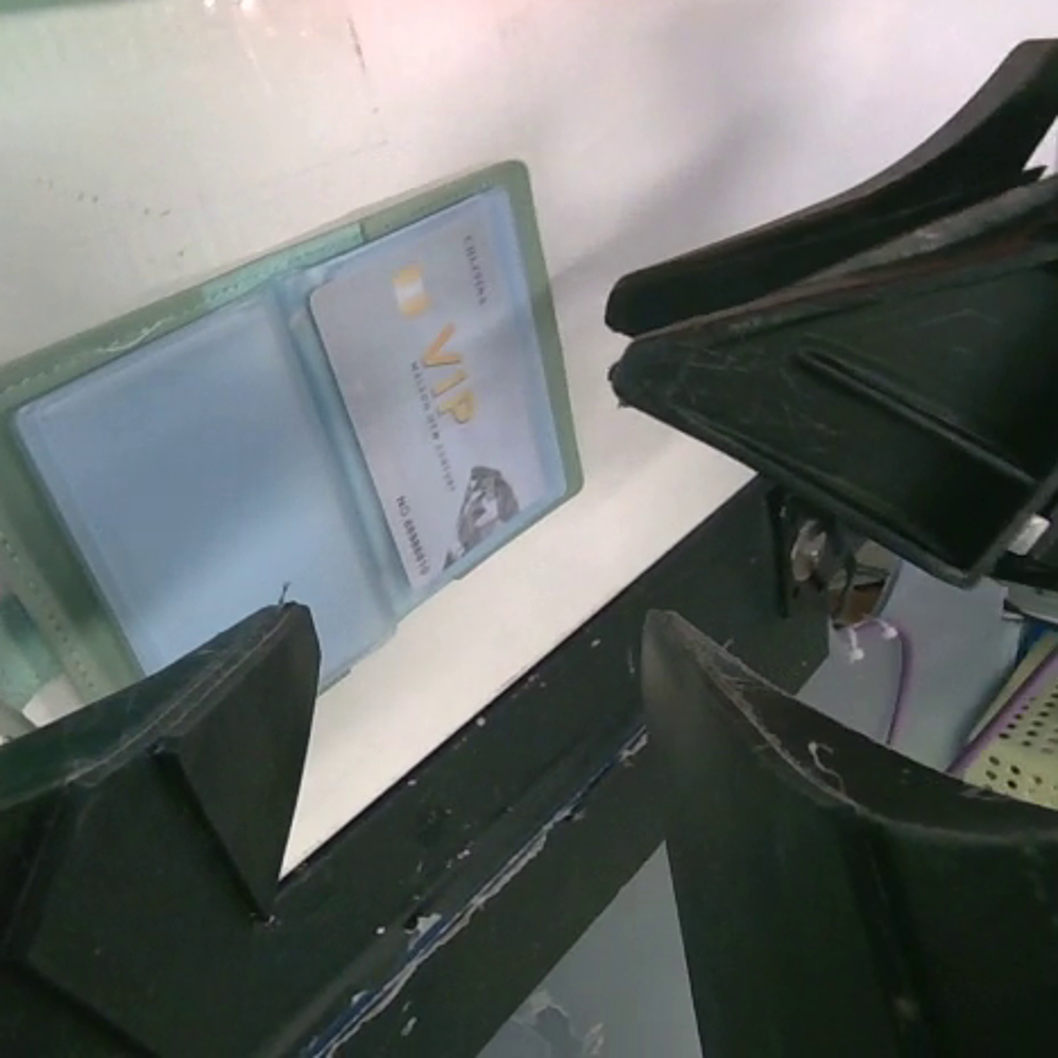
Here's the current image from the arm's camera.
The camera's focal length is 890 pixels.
So how far away from us is the grey-green bifold card holder in this picture? (in cm) No need to be exact. Answer in a sentence.
In camera coordinates, the grey-green bifold card holder has a depth of 21 cm.

So how far away from us is the pale credit card in this picture? (in cm) No need to be exact. Answer in a sentence.
In camera coordinates, the pale credit card has a depth of 22 cm.

teleop here, will the grey-green bifold card holder fit between the pads at 4 cm open? (Y/N)
N.

